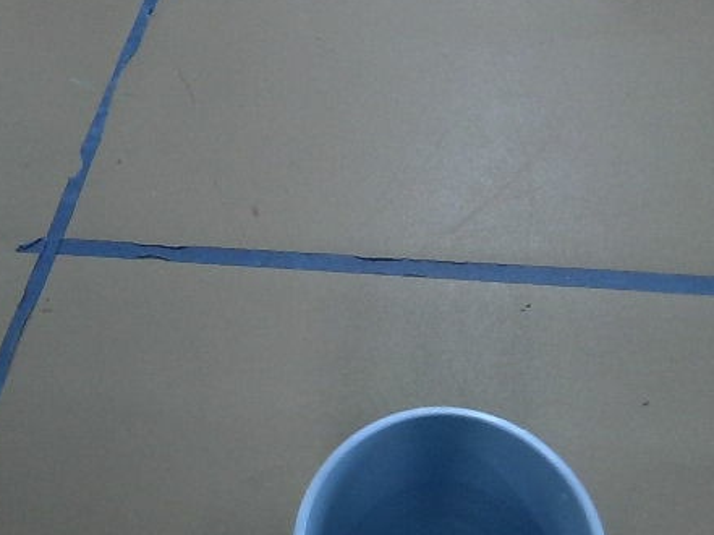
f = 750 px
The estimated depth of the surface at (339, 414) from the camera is 318 mm.
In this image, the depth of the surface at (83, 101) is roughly 441 mm.
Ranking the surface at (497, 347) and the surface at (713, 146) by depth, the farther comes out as the surface at (713, 146).
